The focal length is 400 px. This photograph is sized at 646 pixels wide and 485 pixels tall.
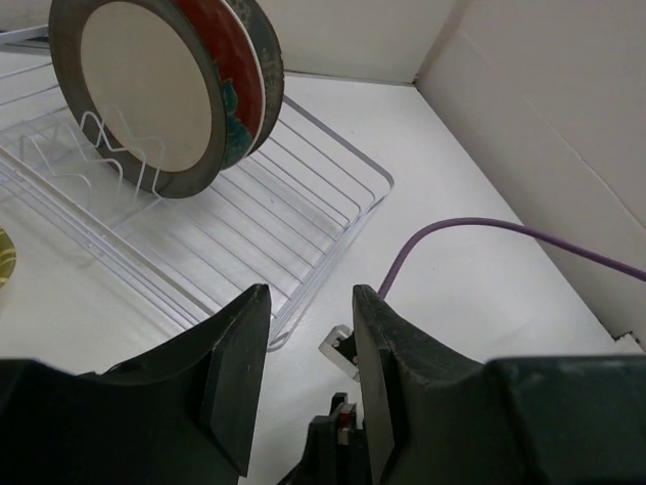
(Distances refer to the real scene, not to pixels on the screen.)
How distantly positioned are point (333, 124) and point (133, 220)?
0.42 metres

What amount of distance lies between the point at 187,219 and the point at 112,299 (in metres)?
0.13

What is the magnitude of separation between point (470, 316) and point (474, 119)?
1.760 feet

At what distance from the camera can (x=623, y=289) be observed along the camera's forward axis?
2.394ft

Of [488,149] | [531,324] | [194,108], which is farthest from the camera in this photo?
[488,149]

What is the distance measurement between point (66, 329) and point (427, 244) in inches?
19.82

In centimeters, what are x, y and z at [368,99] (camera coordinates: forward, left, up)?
(85.9, -9.8, 30.6)

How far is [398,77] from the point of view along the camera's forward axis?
99.6 centimetres

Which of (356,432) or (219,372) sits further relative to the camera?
(356,432)

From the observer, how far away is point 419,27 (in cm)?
89.4

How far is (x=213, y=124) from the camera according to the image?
0.38m

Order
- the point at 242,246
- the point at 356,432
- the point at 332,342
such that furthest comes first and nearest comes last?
the point at 242,246 > the point at 332,342 > the point at 356,432

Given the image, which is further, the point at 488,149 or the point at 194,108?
the point at 488,149

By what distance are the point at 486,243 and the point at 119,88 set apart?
0.61 meters

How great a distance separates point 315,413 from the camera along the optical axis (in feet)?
1.35

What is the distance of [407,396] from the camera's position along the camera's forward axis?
52mm

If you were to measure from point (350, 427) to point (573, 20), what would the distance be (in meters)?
0.83

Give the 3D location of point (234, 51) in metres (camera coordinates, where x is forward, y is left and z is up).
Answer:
(0.393, 0.087, 0.187)

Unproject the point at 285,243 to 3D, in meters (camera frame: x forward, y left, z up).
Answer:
(0.532, 0.050, -0.001)

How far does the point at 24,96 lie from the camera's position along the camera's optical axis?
49.6 cm

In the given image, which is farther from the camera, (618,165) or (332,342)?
(618,165)

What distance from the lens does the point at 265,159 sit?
2.018 ft

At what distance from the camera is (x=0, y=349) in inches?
13.26
